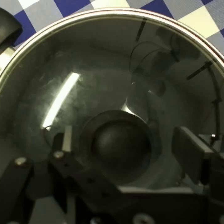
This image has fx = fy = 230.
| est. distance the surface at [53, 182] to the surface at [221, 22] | 0.326m. |
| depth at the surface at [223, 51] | 0.335m. |
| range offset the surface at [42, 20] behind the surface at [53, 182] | 0.201m. |
